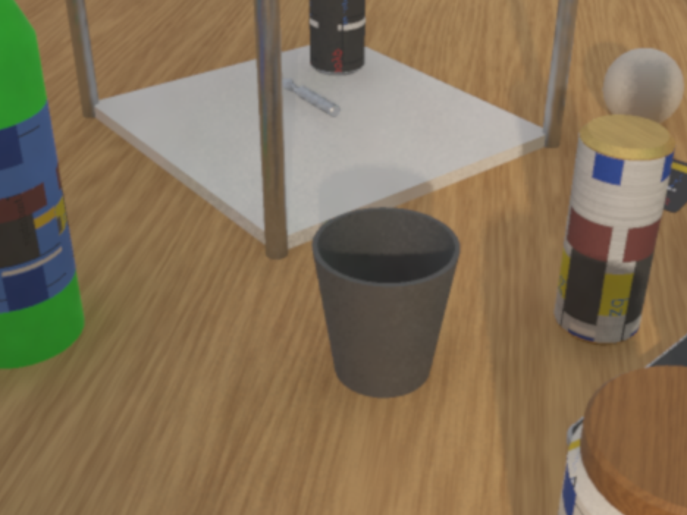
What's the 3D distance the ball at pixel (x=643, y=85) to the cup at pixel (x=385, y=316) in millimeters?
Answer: 418
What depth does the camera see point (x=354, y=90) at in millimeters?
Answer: 890
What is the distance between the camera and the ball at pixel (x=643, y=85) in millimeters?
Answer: 808
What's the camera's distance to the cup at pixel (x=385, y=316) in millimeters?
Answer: 508
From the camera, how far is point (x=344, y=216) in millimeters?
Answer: 553
